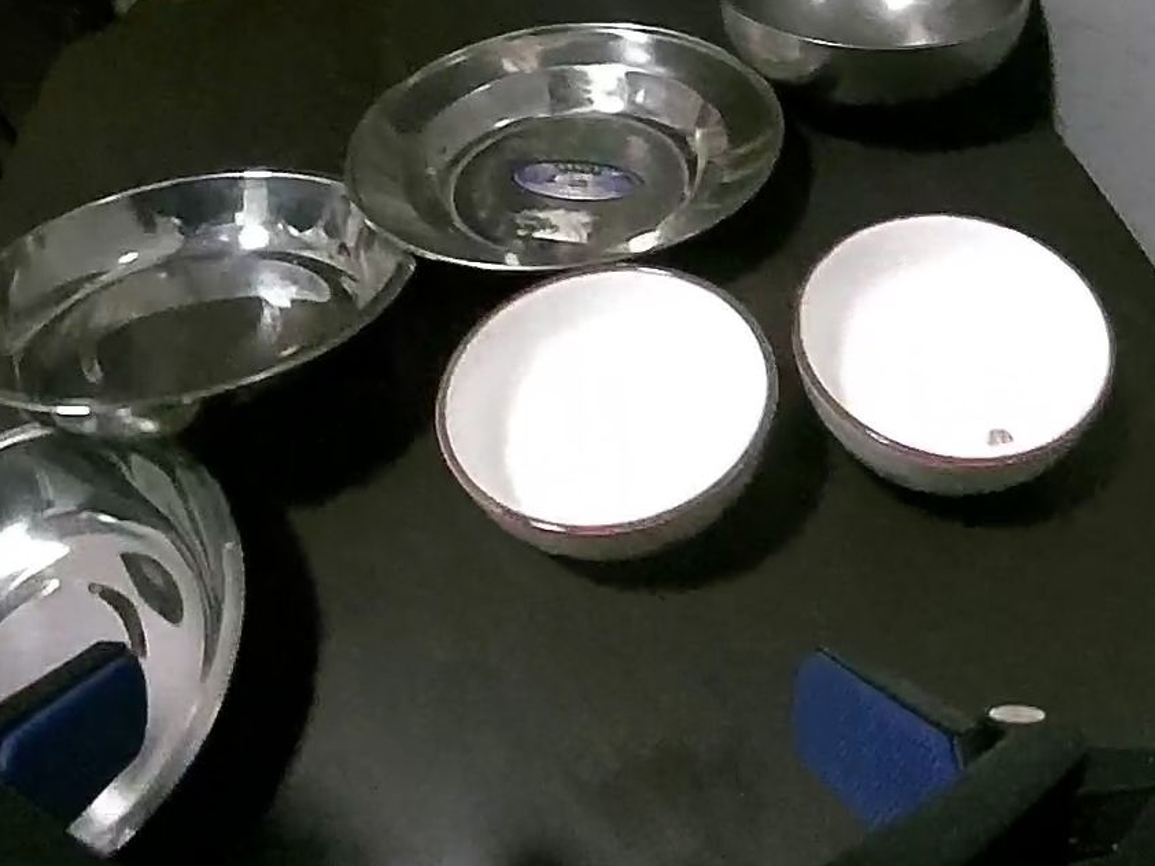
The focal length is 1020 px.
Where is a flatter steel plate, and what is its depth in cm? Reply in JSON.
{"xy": [569, 142], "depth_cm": 36.9}
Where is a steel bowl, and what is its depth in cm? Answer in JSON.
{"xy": [871, 4], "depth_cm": 34.9}
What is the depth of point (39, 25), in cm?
150.6
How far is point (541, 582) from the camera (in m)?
0.259
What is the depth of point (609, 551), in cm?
23.2
